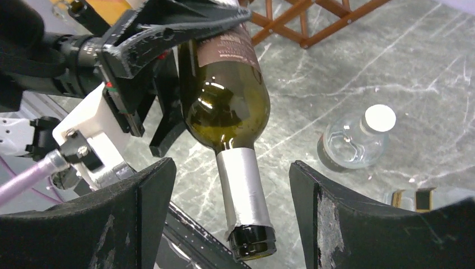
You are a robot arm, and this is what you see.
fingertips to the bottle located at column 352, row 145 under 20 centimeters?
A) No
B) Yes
A)
